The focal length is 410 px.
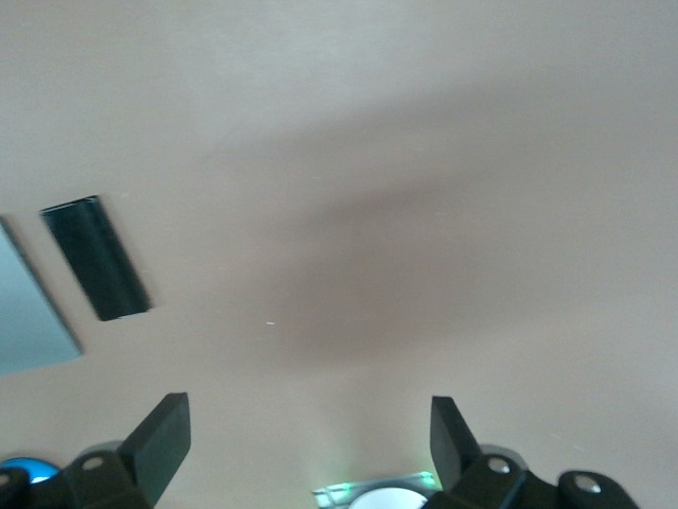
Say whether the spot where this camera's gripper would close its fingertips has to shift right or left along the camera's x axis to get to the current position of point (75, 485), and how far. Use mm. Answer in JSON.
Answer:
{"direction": "left", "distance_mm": 54}

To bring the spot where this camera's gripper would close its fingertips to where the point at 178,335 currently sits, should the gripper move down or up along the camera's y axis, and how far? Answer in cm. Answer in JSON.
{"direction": "down", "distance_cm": 4.9}

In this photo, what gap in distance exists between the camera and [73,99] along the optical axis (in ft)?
1.433

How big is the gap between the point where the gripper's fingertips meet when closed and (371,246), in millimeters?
349

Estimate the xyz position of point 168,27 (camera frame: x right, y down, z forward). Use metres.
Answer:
(-0.174, -0.231, 0.409)

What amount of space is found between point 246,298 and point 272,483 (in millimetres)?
348

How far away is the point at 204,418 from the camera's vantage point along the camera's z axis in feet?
2.023

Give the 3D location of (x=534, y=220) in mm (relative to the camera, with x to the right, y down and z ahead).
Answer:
(230, -43, 488)

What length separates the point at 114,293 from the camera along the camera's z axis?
1.740 feet

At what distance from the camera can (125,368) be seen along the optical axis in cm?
58.0

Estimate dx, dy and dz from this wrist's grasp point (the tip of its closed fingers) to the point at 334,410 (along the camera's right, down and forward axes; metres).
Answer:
(0.000, 0.170, 0.444)

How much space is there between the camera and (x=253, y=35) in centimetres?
41.1

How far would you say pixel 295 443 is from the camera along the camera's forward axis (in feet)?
2.088

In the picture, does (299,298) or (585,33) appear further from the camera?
(299,298)

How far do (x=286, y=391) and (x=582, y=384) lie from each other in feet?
1.402

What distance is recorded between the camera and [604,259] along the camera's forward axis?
507mm

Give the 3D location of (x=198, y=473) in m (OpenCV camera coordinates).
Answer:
(-0.234, 0.355, 0.664)

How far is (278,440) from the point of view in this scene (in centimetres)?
63.3

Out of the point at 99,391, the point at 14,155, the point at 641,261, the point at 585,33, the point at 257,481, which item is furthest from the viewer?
the point at 257,481

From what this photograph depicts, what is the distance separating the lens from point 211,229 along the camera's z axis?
0.495 meters

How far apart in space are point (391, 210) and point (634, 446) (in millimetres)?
552

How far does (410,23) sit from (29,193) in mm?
471

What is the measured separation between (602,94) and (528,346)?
0.323 metres

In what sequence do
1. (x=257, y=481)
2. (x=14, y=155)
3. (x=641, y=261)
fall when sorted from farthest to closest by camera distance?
(x=257, y=481), (x=641, y=261), (x=14, y=155)

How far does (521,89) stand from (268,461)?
0.632 metres
